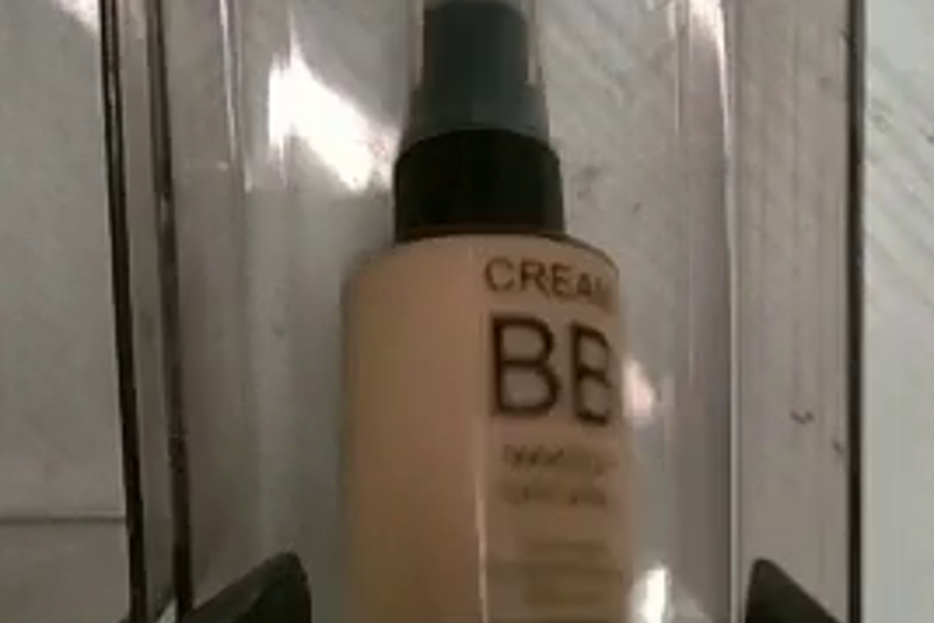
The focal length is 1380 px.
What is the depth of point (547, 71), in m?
0.210
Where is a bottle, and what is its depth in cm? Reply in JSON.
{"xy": [519, 379], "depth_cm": 16.2}
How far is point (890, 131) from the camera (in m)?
0.218
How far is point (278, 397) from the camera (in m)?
0.211
